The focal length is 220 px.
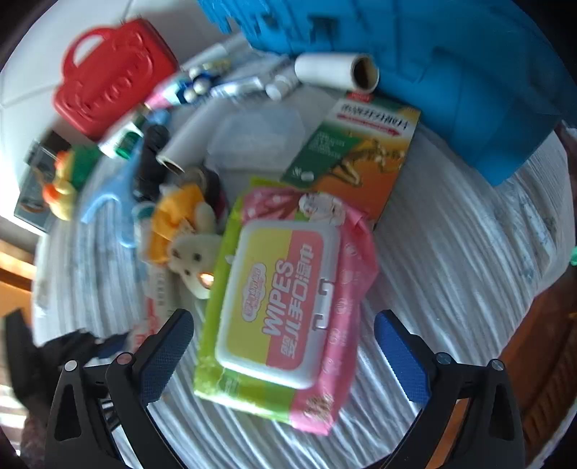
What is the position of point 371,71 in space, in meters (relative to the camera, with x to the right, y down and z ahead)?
(0.091, -0.183, 0.166)

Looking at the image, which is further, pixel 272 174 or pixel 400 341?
pixel 272 174

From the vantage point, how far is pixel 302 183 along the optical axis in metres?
0.17

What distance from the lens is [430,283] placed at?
0.14 m

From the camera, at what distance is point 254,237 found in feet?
0.45

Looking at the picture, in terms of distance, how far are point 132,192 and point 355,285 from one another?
0.31 m

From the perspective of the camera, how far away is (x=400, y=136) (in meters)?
0.16

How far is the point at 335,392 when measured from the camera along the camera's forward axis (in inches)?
3.70

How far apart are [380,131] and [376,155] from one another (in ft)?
0.10

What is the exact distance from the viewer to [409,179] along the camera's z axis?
16.2 cm

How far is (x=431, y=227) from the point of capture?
14.6 centimetres

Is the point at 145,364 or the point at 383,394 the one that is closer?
the point at 145,364

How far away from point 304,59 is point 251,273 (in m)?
0.25

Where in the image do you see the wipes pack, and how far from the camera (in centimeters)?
(285, 307), 11.5 centimeters

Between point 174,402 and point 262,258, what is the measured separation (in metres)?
0.17

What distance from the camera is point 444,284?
0.13 metres

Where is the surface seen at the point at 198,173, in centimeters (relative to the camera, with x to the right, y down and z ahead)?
(-8.1, -6.8, 19.0)

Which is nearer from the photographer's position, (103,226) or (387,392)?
(387,392)
